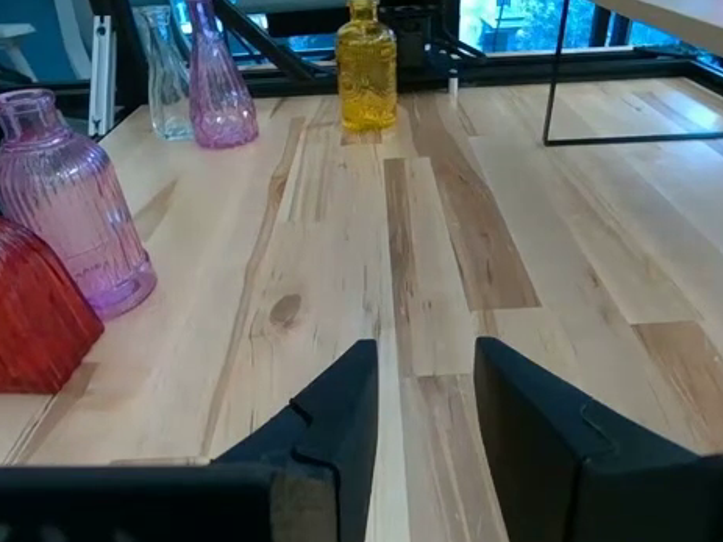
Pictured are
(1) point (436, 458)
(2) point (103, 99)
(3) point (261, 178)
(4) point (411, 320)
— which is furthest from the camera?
(2) point (103, 99)

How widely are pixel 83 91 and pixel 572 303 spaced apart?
2.266ft

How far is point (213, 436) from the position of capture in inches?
9.44

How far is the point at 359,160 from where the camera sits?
1.621 feet

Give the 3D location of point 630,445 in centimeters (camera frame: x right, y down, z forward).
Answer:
(3.3, 2.2, 6.1)

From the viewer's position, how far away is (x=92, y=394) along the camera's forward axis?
26.7 cm

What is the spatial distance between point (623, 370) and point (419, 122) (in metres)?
0.387

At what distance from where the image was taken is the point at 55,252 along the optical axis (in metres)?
0.286

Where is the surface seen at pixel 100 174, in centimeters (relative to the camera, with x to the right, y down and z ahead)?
(-14.6, -5.4, 28.9)

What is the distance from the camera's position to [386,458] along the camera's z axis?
0.733 ft

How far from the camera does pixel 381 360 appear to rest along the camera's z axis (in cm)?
27.2

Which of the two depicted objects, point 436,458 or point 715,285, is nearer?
point 436,458

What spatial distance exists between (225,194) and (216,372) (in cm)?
21.8

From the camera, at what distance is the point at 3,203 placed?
0.898 ft

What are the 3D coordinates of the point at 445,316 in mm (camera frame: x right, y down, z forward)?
(50, 27, 297)

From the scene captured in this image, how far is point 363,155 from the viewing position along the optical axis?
501mm

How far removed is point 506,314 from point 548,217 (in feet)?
0.407

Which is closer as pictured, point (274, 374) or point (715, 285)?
point (274, 374)

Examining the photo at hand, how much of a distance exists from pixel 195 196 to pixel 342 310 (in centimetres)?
21.3

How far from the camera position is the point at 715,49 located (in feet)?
0.758

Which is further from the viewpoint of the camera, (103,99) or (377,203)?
(103,99)

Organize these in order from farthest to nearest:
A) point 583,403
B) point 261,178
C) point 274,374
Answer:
point 261,178 → point 274,374 → point 583,403

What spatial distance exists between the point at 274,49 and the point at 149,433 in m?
0.547
